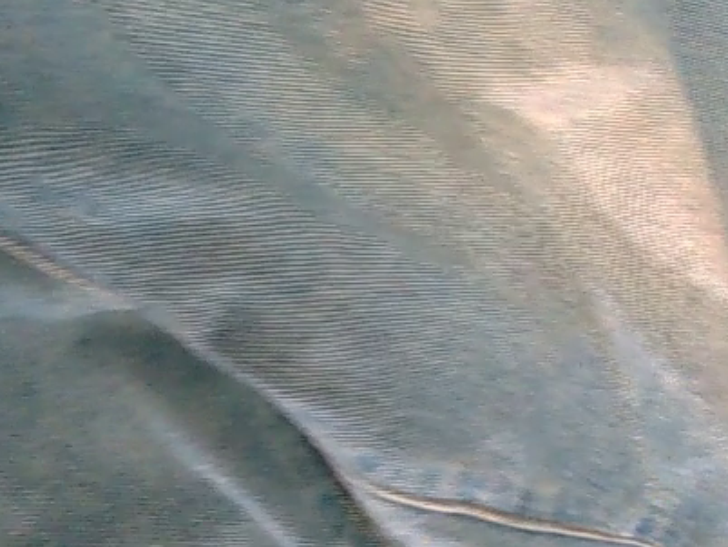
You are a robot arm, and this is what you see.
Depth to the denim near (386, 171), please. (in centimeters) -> 19.6 centimeters.
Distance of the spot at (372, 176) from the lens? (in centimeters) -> 19.5 centimeters.
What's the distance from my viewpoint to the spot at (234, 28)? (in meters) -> 0.178 meters.
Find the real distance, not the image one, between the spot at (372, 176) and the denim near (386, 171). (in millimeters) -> 5 millimeters.
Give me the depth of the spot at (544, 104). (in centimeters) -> 21.4 centimeters.
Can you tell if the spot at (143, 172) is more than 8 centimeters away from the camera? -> Yes.
